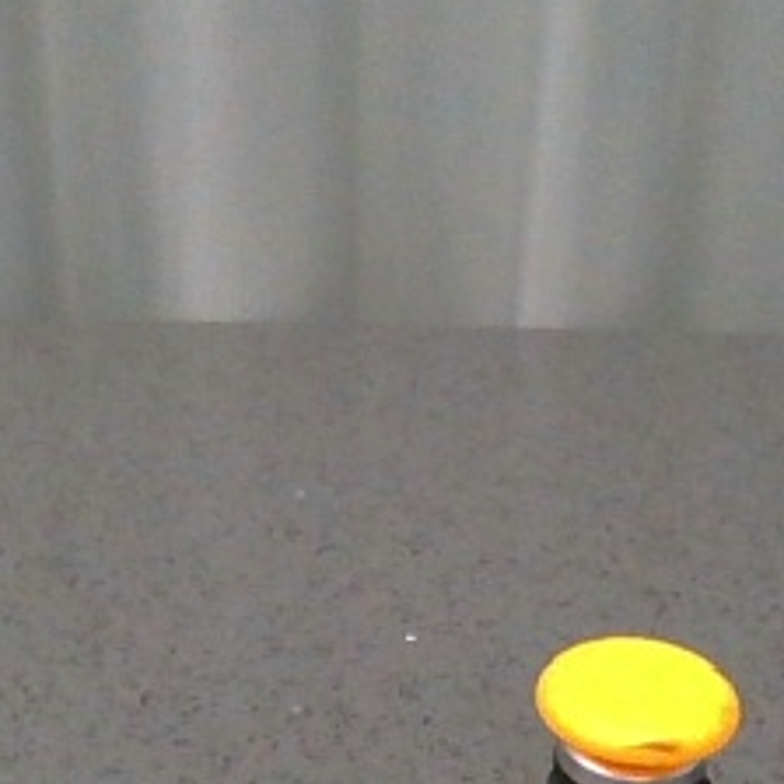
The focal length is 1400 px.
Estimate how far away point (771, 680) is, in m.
0.413
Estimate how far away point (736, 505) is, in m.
0.519
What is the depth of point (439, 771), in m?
0.373
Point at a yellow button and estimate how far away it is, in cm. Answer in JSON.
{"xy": [645, 708], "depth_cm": 26.6}
